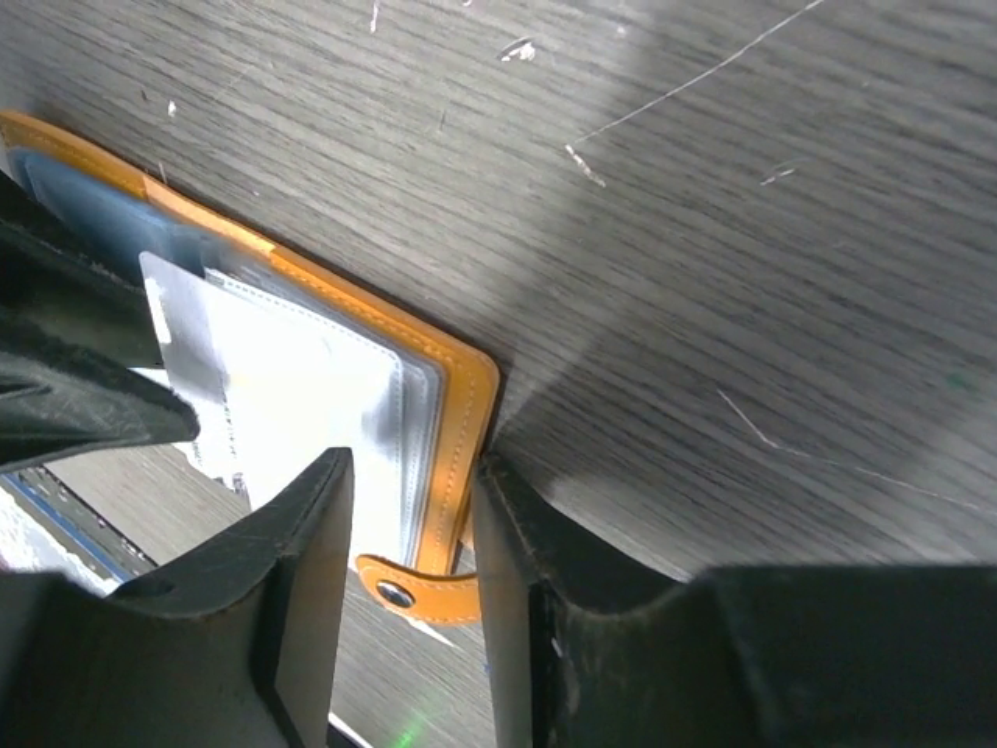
the orange stitched wallet seen at 408,583 from gripper fingertips ... 2 inches
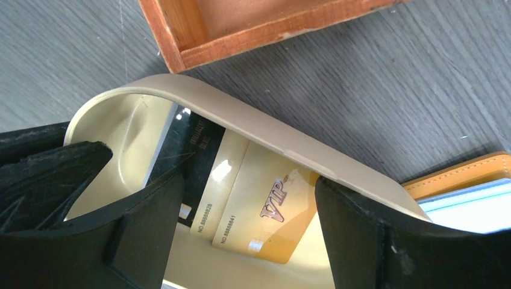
the orange stitched wallet seen at 483,170 from gripper fingertips ... 5 inches
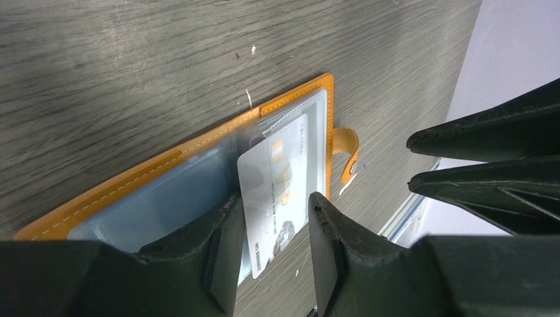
the orange stitched wallet seen at 127,212 from gripper fingertips ... 3 inches
